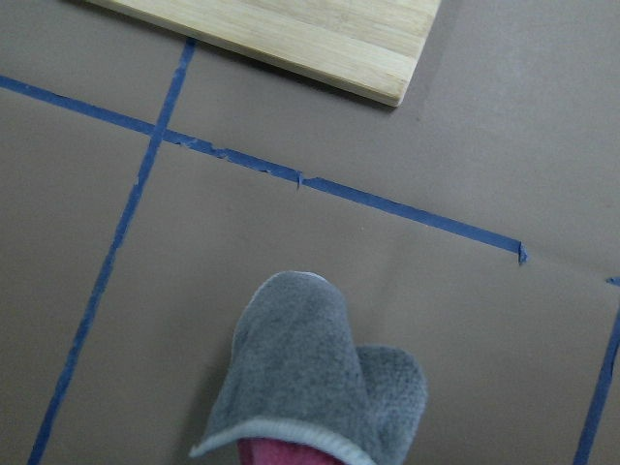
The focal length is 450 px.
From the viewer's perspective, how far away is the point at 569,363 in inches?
13.24

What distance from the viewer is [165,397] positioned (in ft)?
1.164

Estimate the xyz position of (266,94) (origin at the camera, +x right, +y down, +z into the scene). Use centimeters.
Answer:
(-3.7, -11.4, 37.3)

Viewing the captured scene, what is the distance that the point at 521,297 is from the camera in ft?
1.127

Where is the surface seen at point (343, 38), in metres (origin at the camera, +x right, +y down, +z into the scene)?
(0.026, -0.153, 0.356)

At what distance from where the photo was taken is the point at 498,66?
0.362m

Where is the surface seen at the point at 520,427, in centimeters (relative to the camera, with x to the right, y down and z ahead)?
(15.7, 14.7, 33.4)

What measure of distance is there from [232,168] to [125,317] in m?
0.149

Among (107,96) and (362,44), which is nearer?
(362,44)

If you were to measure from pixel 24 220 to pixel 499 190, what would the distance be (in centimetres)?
39.1

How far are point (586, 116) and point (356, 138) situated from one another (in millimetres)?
182

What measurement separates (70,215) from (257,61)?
0.665ft

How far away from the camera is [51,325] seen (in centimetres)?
36.6

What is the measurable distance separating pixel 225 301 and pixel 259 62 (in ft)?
0.658

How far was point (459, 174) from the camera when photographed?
0.355 m

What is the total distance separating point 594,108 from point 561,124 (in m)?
0.029

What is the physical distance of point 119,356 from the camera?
36.0cm

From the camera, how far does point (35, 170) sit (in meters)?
0.380

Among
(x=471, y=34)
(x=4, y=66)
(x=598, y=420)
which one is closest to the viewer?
(x=598, y=420)

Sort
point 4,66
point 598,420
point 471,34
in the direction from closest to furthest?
point 598,420
point 471,34
point 4,66

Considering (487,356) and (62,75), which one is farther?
(62,75)

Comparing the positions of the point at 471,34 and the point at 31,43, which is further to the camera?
the point at 31,43

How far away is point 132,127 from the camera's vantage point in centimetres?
37.8
